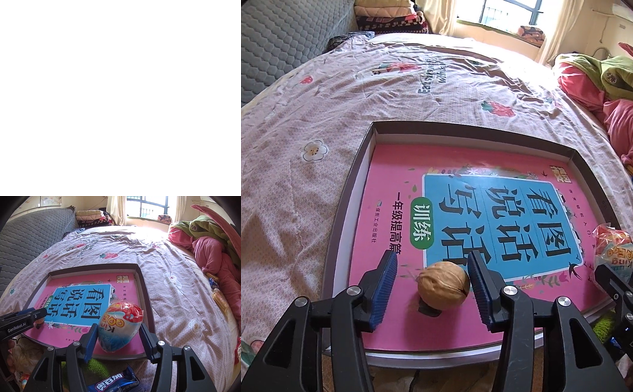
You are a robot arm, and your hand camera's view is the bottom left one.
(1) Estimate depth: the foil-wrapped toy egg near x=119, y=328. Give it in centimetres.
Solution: 9.1 centimetres.
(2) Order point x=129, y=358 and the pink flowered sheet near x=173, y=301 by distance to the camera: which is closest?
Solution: Point x=129, y=358.
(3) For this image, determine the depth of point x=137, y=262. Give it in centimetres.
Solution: 30.5 centimetres.
